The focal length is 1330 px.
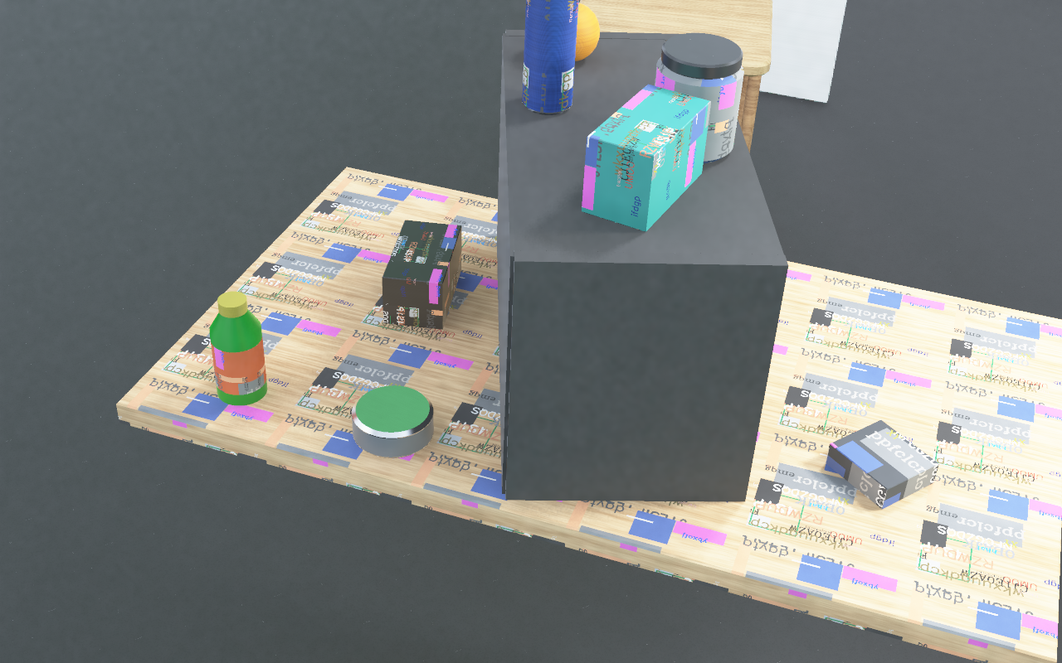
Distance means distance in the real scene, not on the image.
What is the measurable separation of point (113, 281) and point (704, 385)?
1.943m

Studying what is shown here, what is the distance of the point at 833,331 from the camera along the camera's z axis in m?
1.586

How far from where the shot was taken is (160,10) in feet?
13.274

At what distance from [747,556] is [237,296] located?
58.4cm

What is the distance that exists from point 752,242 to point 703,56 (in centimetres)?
19.7

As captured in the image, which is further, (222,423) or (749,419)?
(222,423)

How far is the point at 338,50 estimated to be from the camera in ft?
12.665

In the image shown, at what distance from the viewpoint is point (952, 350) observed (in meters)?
1.566

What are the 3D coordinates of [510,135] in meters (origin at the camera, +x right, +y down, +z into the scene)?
(-0.021, -0.200, 1.351)

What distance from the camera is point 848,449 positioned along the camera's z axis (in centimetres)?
137.0

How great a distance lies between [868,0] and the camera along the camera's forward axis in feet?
14.219

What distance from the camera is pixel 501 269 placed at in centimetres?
146.6

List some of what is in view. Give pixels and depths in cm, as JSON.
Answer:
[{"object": "box", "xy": [881, 463], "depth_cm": 135.4}]

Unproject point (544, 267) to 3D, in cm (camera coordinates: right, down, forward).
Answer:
(1.2, -5.6, 116.6)

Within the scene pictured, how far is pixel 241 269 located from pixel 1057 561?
2.028 meters

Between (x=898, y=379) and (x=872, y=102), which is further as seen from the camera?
(x=872, y=102)

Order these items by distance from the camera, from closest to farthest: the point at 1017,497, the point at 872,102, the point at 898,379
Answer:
1. the point at 1017,497
2. the point at 898,379
3. the point at 872,102

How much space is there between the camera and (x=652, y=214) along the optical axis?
121.0 centimetres
